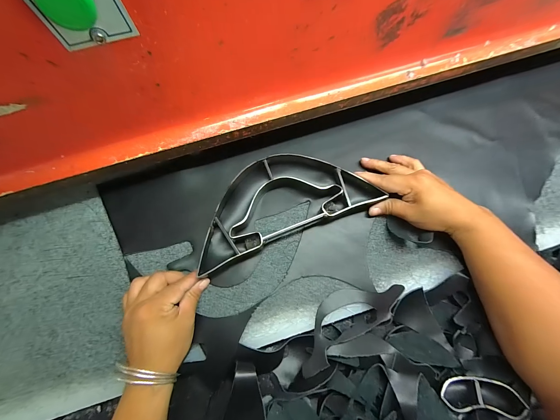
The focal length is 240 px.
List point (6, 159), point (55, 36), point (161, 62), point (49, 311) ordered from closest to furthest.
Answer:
point (55, 36) → point (161, 62) → point (6, 159) → point (49, 311)

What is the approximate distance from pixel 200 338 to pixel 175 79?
306 millimetres

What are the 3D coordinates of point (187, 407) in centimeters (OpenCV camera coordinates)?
(-12.2, 25.9, 31.2)

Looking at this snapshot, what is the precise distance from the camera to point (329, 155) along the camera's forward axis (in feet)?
1.29

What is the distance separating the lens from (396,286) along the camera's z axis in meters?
0.31

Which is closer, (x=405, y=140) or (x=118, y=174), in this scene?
(x=118, y=174)

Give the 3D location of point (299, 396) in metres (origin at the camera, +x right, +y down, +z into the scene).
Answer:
(0.023, 0.224, 0.287)

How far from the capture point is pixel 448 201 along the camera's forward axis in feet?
0.96

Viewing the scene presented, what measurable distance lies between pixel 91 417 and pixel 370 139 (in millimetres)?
566

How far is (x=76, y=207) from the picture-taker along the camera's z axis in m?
0.36

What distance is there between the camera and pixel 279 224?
35.5cm

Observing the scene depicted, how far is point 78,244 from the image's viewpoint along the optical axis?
0.34 m

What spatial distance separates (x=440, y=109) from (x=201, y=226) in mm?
457

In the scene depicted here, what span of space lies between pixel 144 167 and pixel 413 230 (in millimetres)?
404

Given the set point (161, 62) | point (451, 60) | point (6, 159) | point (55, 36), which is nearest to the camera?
point (55, 36)

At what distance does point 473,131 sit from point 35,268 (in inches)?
27.58

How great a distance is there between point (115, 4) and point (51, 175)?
0.23 meters

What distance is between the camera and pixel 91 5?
0.17 metres

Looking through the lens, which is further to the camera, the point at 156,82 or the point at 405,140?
the point at 405,140

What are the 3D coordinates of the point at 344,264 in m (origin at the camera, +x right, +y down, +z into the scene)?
(0.089, 0.076, 0.331)

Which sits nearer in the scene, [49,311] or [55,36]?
[55,36]

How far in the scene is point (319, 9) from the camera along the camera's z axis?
239mm

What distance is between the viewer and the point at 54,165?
301 millimetres
